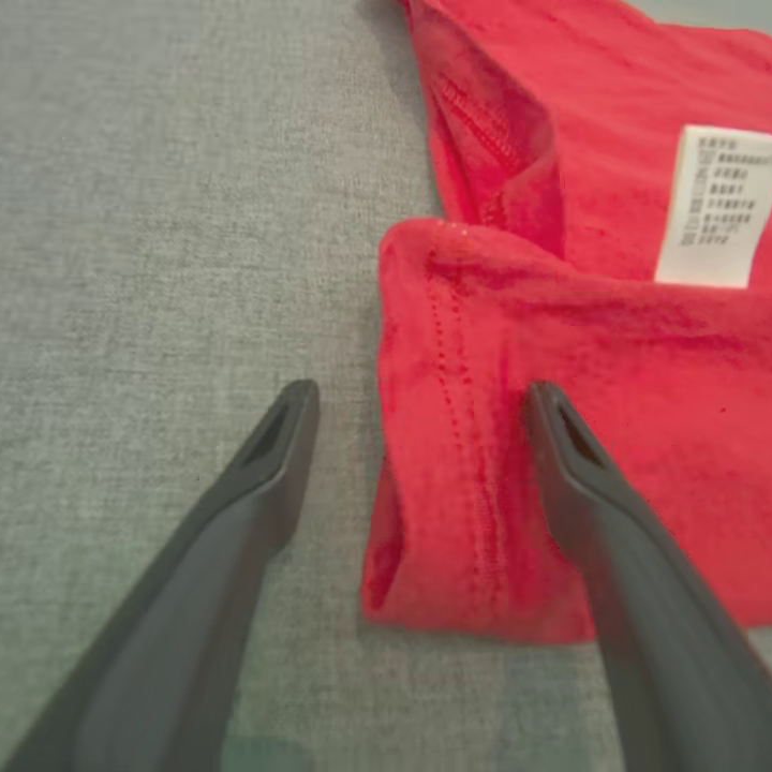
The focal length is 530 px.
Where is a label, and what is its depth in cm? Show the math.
Location: (731, 162)
Opposite edges: (712, 285), (741, 130)
Span in the image = √((741 - 712)² + (285 - 130)²) = 158 px
Physical span ≈ 3.2 cm
Depth = focal length × physical span / span in the image = 530 × 3.2 / 158 = 10.7 cm
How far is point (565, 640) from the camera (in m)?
0.094
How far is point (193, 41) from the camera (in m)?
0.172
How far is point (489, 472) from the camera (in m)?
0.101
